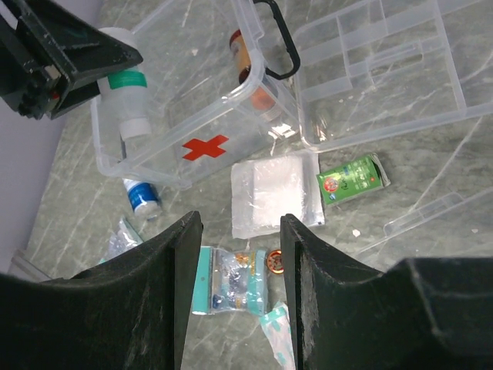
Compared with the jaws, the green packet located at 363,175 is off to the right.
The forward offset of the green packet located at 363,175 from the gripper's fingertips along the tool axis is 10.7cm.
